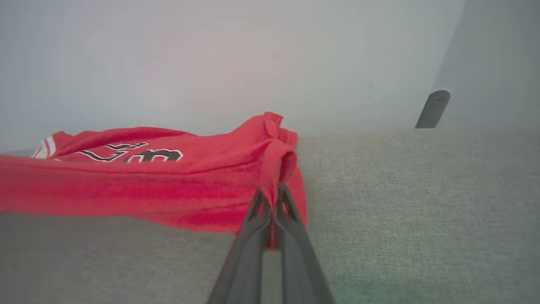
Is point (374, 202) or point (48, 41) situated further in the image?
point (48, 41)

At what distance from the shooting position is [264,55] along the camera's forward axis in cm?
34.2

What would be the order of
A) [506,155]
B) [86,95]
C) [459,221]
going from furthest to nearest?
[86,95], [506,155], [459,221]

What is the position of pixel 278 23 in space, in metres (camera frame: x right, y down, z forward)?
(0.012, -0.188, 0.305)

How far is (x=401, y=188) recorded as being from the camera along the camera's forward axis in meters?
0.18

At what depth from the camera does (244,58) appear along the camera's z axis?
0.35 m

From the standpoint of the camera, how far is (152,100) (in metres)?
0.42

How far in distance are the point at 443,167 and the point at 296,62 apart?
252 mm

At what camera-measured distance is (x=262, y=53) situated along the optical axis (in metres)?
0.34

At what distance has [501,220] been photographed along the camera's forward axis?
0.15 m

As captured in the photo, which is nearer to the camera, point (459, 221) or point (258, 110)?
point (459, 221)

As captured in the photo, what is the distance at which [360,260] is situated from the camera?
0.14m

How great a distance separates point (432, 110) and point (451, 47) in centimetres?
13.3

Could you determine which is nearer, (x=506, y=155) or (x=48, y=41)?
(x=506, y=155)

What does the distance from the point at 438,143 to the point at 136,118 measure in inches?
21.03

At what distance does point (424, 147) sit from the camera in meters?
0.21

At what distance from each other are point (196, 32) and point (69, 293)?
0.34 meters

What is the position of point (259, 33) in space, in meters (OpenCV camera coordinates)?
(-0.016, -0.180, 0.317)

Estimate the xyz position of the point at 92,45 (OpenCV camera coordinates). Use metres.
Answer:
(-0.304, -0.182, 0.350)

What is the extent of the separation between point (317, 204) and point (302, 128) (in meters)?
0.29

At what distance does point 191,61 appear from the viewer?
360 mm

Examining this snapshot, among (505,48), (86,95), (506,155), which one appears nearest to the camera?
(506,155)
